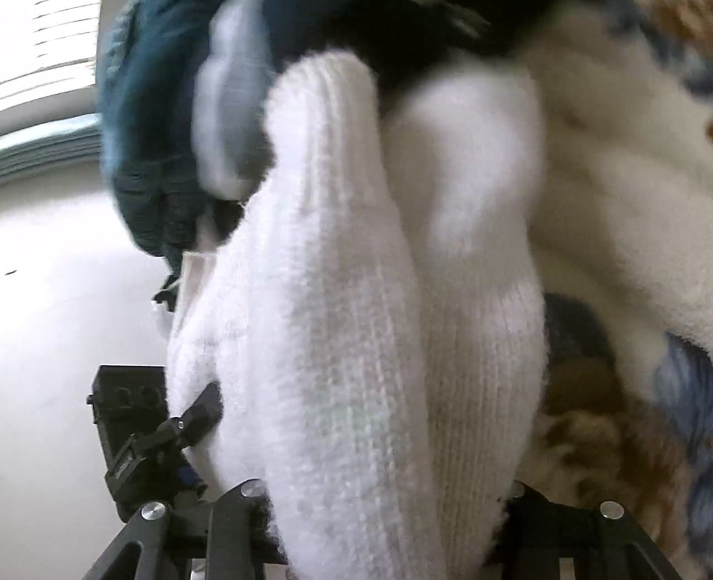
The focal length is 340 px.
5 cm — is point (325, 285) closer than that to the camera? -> No.
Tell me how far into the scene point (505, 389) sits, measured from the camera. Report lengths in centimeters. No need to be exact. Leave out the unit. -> 7
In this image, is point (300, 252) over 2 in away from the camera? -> Yes.
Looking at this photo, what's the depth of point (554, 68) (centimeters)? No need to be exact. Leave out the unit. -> 13
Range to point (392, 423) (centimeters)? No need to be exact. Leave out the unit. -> 6
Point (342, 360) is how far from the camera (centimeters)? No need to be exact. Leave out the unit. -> 6
